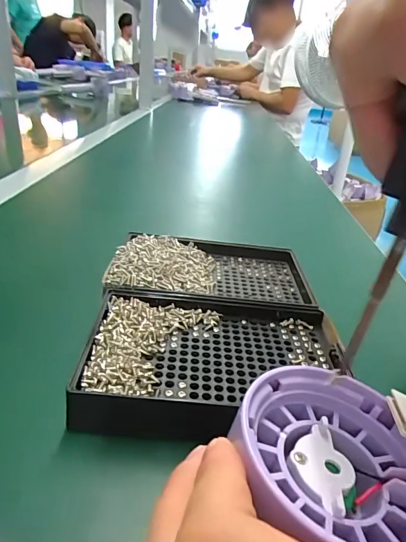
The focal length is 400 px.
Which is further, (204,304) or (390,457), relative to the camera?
(204,304)

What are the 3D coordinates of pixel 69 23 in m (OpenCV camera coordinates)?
(-0.722, -1.338, 2.192)

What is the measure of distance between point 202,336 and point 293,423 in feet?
0.34

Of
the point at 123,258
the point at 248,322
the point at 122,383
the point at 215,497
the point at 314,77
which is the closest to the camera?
the point at 215,497

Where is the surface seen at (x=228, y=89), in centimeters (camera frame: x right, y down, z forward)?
(13.1, -92.0, 204.8)

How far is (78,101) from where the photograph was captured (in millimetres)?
1467

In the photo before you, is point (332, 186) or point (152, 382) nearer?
point (152, 382)

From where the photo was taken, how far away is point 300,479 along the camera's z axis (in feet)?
0.38

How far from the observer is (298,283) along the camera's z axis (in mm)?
306

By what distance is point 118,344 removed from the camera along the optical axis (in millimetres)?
209

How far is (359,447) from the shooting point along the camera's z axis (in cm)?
13.2

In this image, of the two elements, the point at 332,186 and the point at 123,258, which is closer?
the point at 123,258

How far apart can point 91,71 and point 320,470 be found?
2351mm

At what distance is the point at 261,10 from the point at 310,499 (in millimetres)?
2075

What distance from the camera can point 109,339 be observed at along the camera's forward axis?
21.0 cm

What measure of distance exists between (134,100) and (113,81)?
215 mm

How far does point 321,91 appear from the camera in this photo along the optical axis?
4.007 feet

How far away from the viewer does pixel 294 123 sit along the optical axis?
6.455ft

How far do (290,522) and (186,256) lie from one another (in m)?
0.23

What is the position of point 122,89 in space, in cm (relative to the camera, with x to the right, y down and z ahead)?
(-47.1, -106.7, 238.4)

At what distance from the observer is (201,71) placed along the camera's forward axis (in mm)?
2011

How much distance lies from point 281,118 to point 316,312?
1.86 m

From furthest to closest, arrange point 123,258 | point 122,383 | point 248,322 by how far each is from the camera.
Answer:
point 123,258, point 248,322, point 122,383
